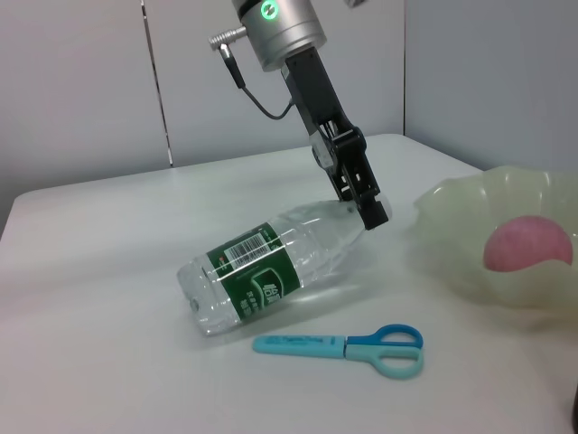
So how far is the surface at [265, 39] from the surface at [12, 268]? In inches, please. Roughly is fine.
14 in
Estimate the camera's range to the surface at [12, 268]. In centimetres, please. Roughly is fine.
56 cm
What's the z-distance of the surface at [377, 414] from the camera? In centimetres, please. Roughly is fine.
34 cm
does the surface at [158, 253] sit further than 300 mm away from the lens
yes
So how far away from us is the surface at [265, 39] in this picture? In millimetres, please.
401 mm
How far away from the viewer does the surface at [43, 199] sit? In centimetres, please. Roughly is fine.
74 cm
